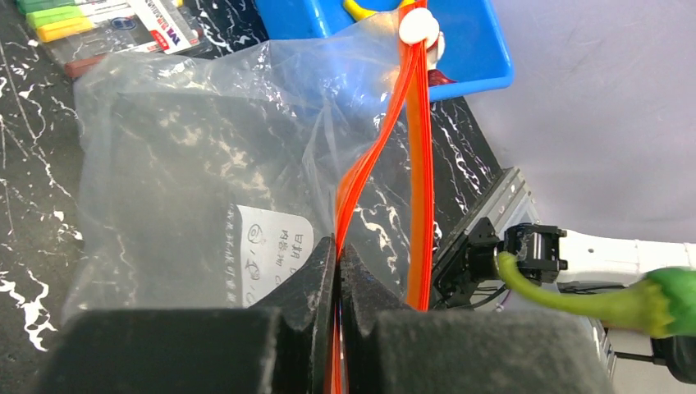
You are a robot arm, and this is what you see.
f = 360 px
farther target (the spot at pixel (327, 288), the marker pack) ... The marker pack
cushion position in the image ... No cushion visible
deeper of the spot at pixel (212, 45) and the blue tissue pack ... Not in this picture
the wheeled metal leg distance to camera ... Not in this picture
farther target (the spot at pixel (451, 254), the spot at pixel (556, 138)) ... The spot at pixel (556, 138)
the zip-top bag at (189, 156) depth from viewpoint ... 36.5 centimeters
